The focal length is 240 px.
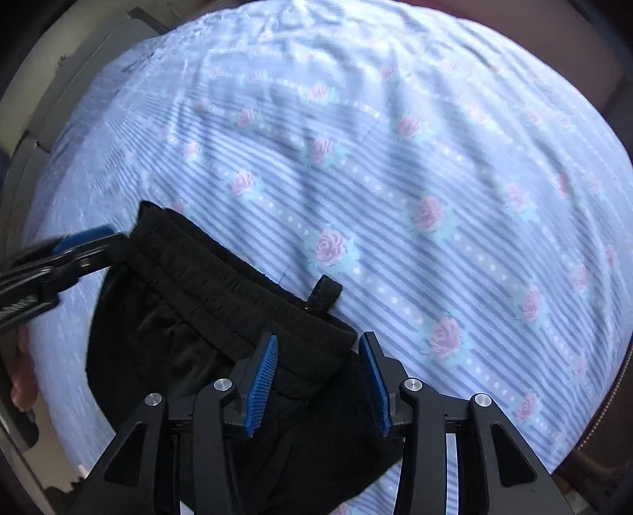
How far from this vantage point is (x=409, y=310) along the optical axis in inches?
5.12

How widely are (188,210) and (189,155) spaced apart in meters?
0.06

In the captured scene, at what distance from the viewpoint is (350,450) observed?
12.0 centimetres

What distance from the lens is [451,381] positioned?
0.12 m

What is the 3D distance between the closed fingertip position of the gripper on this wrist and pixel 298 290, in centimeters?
3.4

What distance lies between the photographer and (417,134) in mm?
139

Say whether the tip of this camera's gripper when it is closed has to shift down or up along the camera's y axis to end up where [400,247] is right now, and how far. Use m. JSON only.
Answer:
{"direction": "up", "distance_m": 0.049}

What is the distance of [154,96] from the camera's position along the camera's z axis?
0.26 m

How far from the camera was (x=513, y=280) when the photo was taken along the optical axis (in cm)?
11.2

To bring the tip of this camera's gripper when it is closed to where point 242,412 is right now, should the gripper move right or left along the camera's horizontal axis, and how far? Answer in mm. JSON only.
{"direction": "left", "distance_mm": 25}

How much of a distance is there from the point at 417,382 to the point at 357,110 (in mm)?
178

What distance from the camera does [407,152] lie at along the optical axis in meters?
0.14

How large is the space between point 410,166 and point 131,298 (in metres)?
0.22

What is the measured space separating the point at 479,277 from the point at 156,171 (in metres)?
0.30

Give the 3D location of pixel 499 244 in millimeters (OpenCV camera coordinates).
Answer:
(109, -15, 117)

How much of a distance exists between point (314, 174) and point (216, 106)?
155 millimetres

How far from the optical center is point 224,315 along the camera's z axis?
0.436ft

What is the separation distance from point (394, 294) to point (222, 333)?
0.332 ft

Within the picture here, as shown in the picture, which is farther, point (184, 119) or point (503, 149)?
point (184, 119)

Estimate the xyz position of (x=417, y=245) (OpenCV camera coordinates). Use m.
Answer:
(0.057, -0.014, 0.133)

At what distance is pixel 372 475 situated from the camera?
0.366ft

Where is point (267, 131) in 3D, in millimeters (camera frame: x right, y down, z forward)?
(-42, -113, 173)

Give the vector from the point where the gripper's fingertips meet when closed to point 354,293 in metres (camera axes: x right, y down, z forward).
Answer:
(0.019, -0.023, 0.011)

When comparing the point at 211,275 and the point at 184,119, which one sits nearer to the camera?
the point at 211,275

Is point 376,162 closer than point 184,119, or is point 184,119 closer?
point 376,162
